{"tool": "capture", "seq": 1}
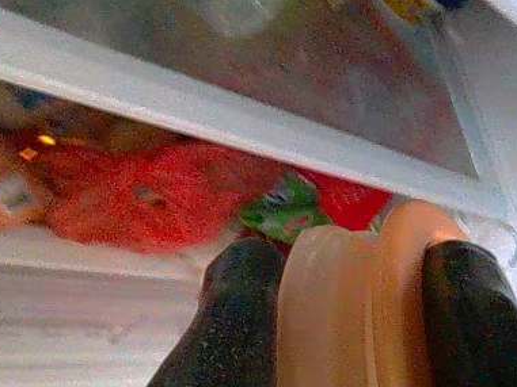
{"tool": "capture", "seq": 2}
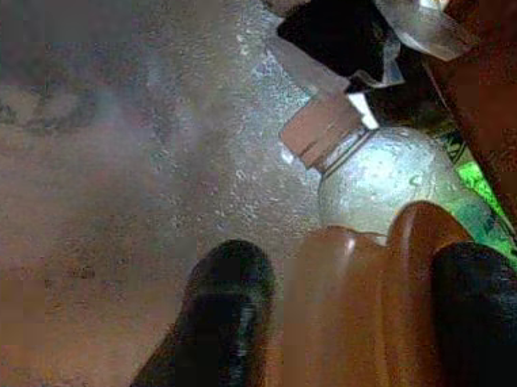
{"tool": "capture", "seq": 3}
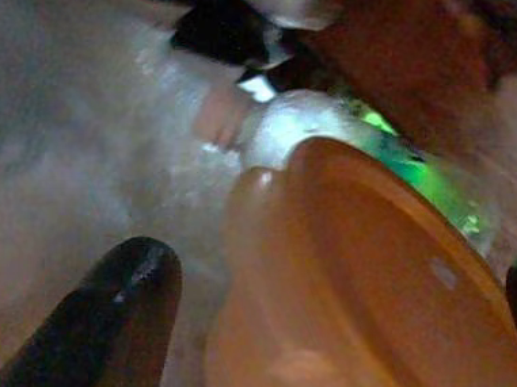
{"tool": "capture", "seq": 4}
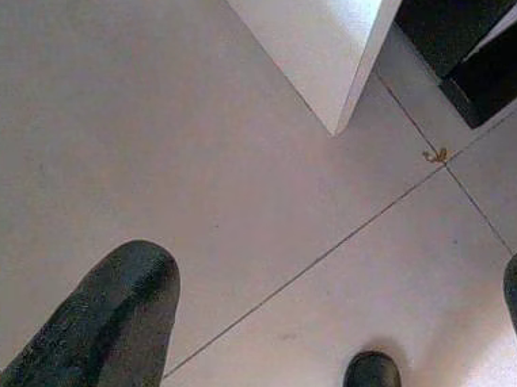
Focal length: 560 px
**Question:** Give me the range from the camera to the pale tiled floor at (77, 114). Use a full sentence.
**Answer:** The camera sees the pale tiled floor at (77, 114) at a depth of 26 inches.

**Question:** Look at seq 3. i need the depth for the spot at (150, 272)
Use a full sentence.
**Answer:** The depth of the spot at (150, 272) is 3 inches.

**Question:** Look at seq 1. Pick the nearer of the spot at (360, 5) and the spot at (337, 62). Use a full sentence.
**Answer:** Comparing the spot at (360, 5) and the spot at (337, 62), the smaller distance from the camera belongs to the spot at (337, 62).

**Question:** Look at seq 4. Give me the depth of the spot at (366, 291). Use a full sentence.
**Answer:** From the look of it, the spot at (366, 291) is 24 inches from the camera.

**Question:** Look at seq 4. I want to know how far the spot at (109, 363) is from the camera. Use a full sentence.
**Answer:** From where the picture was taken, the spot at (109, 363) is about 3 inches away.

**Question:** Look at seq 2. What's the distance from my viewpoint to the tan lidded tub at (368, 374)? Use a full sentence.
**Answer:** Relative to the camera, the tan lidded tub at (368, 374) sits at a depth of 3 inches.

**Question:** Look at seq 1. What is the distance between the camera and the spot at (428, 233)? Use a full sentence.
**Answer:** From the lens, the spot at (428, 233) is about 4 inches away.

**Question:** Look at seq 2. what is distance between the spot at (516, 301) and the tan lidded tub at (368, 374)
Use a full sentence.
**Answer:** Taking depth into account, the spot at (516, 301) and the tan lidded tub at (368, 374) are 1 inch apart.

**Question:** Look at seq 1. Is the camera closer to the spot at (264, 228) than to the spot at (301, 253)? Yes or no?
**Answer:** No.

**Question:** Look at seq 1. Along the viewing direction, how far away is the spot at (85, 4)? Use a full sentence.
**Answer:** Relative to the camera, the spot at (85, 4) sits at a depth of 11 inches.

